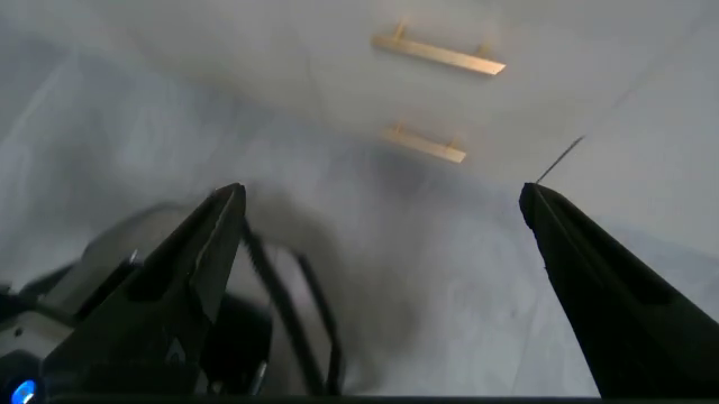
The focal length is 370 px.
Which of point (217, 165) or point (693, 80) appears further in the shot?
point (217, 165)

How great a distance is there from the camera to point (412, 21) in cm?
41.8

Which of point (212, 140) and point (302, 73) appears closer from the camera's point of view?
point (302, 73)

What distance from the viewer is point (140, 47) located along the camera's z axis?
0.77 meters

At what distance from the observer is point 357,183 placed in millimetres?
783

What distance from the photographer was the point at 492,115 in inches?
20.58

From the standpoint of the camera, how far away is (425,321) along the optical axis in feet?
2.27

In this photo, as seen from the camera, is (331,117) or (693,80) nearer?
(693,80)

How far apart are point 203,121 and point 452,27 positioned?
66.2cm

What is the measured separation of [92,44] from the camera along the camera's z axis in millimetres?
840

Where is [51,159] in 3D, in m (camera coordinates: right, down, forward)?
(-0.748, -0.099, 0.887)

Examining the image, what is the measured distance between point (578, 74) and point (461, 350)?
1.639 ft

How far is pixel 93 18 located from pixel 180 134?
10.65 inches

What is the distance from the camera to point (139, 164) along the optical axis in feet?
2.82

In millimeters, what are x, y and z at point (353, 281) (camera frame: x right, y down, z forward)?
(-10, 161, 731)

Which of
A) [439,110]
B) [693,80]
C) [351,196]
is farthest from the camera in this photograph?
[351,196]

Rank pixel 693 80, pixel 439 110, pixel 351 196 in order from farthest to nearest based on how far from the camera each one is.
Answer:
pixel 351 196
pixel 439 110
pixel 693 80

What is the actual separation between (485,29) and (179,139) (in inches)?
28.93

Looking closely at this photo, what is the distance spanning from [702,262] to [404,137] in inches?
23.98

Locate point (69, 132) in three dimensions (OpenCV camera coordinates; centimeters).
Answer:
(-71.8, -16.8, 90.5)

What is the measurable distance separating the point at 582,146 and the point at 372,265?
1.363 ft

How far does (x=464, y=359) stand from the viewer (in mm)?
670

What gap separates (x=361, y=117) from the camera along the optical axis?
677 mm
